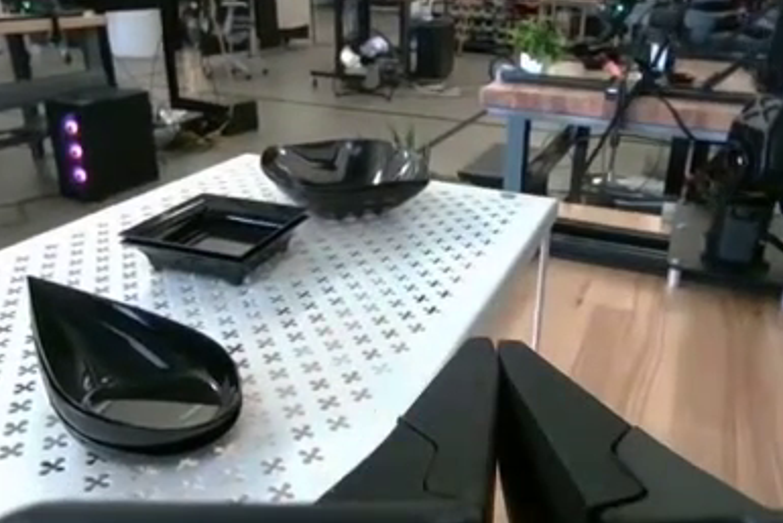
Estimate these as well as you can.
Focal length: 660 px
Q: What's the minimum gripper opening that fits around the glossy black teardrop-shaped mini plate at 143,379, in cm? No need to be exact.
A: 7
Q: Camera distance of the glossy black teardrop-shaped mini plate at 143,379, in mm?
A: 209
